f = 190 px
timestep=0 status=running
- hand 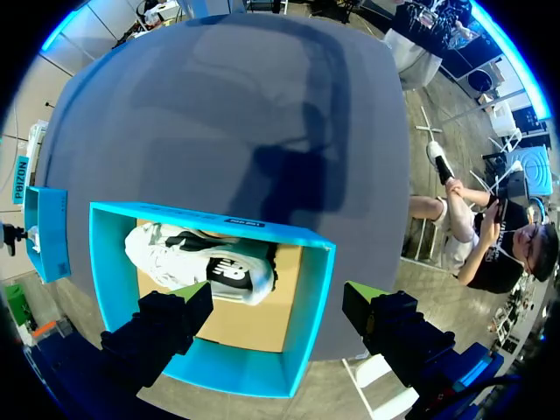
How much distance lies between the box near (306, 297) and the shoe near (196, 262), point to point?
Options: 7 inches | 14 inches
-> 7 inches
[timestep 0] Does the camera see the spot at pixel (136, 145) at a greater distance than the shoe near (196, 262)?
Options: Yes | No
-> Yes
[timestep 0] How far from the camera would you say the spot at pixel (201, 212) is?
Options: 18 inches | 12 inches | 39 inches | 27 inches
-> 12 inches
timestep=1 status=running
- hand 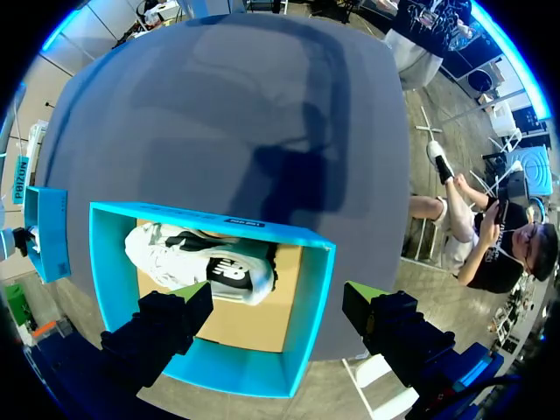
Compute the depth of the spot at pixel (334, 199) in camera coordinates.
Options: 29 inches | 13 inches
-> 13 inches
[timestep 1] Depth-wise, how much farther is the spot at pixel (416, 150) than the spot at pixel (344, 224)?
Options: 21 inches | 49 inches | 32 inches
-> 32 inches
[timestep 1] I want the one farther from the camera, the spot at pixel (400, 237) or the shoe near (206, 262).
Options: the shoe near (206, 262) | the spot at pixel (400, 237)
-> the spot at pixel (400, 237)
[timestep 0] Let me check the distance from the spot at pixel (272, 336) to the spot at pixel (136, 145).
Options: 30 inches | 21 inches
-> 21 inches
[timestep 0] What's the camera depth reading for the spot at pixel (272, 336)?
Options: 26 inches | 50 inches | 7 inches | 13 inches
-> 13 inches
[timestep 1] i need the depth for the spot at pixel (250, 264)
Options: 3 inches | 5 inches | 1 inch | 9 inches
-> 9 inches
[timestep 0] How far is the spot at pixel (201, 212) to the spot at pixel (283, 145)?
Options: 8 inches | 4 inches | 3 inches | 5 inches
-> 8 inches
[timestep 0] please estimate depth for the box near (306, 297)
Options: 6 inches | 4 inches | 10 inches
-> 10 inches
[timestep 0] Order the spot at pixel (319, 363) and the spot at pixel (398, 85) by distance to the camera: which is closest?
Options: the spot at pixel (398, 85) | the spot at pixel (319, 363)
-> the spot at pixel (398, 85)
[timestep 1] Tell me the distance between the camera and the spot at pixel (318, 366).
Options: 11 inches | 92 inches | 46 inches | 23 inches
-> 46 inches
